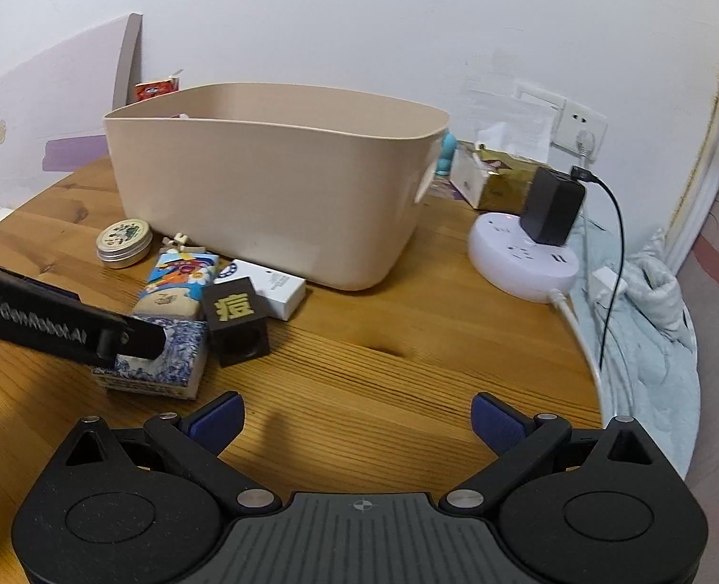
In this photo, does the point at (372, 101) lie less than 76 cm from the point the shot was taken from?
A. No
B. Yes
B
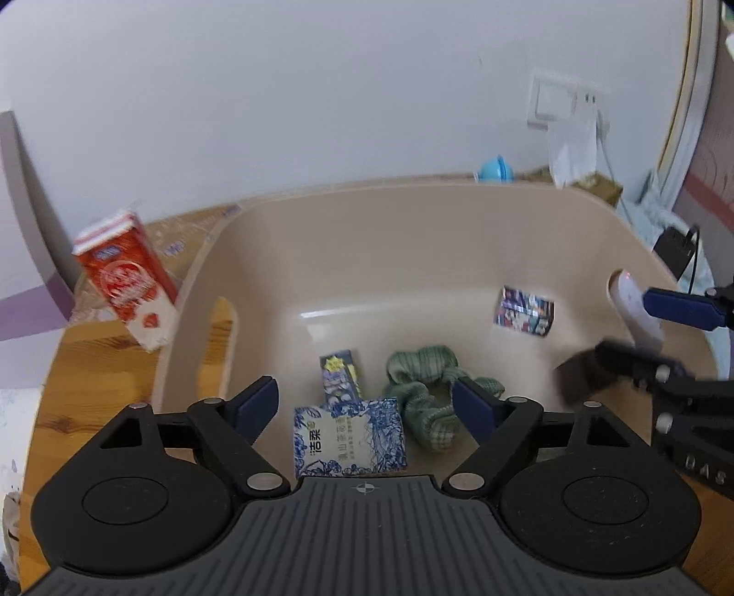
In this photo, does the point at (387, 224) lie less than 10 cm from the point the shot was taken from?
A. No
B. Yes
A
